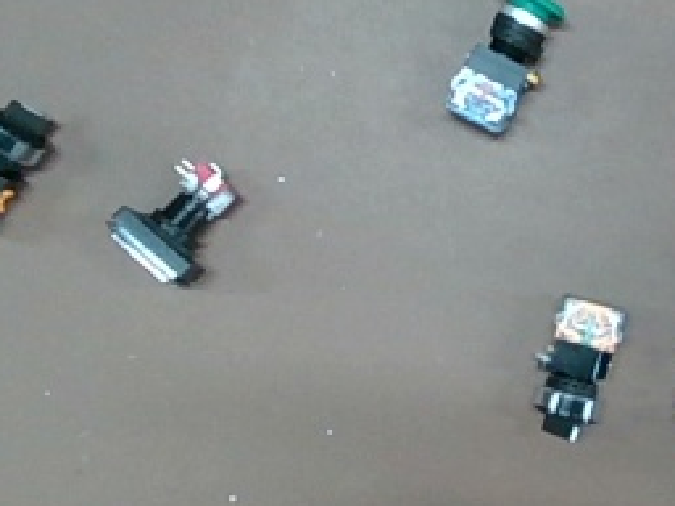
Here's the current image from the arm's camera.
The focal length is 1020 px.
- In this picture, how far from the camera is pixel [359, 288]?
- 58.5 cm
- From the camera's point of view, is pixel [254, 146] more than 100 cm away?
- no
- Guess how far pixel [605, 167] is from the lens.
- 56.0 cm
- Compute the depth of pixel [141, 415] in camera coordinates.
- 60.8 cm
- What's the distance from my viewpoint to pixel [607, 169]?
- 56.0 cm
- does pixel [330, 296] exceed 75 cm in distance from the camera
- no
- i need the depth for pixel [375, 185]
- 58.2 cm
